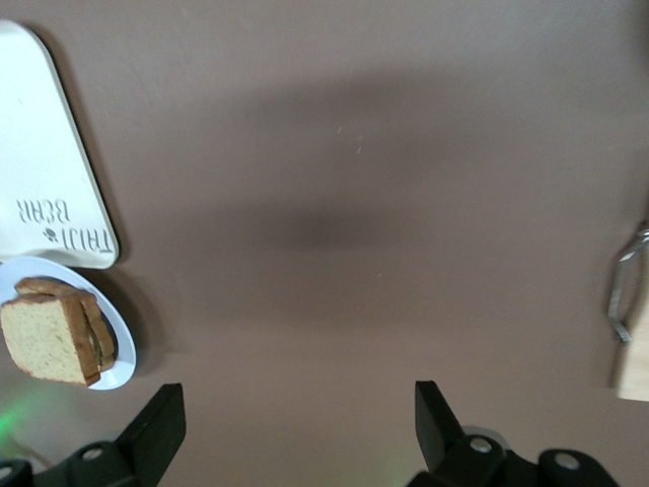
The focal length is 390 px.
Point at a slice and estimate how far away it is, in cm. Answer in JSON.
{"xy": [44, 327], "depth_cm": 46.4}
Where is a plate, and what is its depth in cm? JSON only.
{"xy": [18, 268], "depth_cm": 48.9}
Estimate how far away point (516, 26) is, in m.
0.273
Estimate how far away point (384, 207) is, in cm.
36.0
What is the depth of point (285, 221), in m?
0.395
